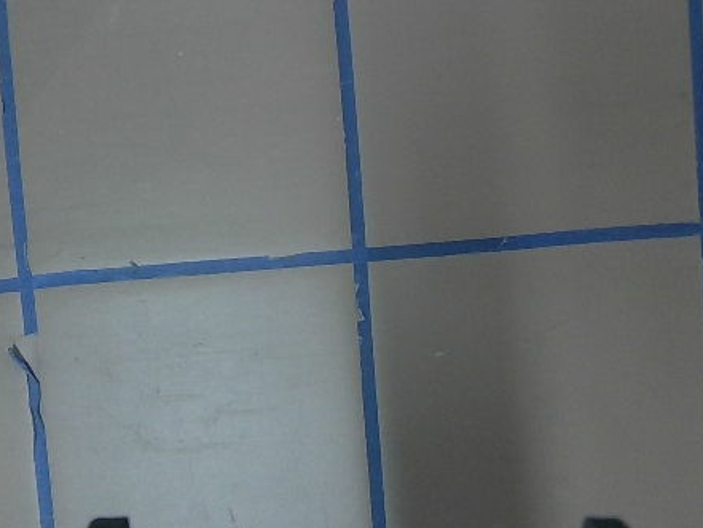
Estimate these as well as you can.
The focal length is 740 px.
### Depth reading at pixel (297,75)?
About 51.5cm.

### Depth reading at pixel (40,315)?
About 51.6cm.

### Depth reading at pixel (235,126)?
About 51.5cm.

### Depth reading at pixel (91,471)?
About 52.3cm.

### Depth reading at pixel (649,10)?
About 52.3cm.

